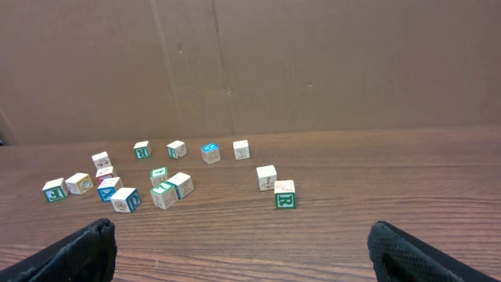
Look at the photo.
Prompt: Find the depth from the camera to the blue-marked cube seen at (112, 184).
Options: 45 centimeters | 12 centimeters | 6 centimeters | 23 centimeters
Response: 45 centimeters

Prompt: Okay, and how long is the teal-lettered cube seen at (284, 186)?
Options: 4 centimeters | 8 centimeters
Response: 4 centimeters

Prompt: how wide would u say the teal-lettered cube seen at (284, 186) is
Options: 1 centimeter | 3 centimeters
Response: 3 centimeters

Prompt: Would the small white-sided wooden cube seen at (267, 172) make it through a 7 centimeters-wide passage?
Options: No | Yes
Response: Yes

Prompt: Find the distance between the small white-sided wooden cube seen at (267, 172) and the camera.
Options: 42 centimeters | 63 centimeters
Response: 42 centimeters

